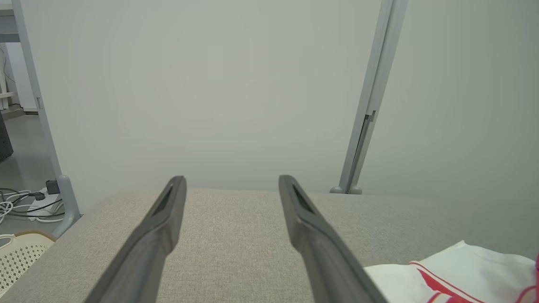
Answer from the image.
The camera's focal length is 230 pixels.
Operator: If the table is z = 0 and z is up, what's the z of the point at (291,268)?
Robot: 0.0 cm
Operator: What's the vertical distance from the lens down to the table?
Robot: 23.4 cm
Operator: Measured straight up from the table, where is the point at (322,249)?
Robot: 18.5 cm
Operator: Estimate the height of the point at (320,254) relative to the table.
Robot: 18.4 cm
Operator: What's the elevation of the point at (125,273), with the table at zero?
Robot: 18.6 cm
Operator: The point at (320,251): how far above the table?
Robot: 18.5 cm
